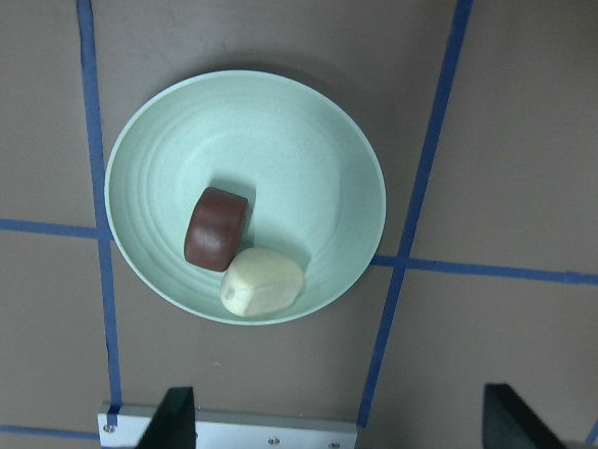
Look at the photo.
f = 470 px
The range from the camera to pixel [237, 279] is thirty-three centimetres.
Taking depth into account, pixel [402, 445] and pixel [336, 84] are thirty-seven centimetres apart.
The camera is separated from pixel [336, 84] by thirty-two centimetres.
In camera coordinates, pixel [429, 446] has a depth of forty-nine centimetres.
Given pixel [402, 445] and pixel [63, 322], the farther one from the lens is pixel [402, 445].
